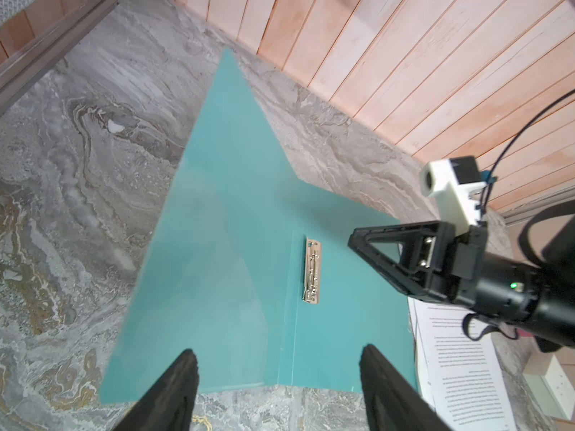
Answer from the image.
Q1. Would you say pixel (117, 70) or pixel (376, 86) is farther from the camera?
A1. My answer is pixel (376, 86).

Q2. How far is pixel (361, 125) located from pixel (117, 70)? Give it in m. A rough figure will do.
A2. Estimated: 0.51 m.

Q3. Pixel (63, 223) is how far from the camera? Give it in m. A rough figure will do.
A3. Close to 0.27 m.

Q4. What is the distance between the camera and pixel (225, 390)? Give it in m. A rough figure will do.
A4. The camera is 0.28 m from pixel (225, 390).

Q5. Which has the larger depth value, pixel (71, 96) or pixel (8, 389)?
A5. I'd go with pixel (71, 96).

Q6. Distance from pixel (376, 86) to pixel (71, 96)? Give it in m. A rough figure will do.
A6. Estimated: 0.58 m.

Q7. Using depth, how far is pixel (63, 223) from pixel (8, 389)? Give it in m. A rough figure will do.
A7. Around 0.15 m, point to point.

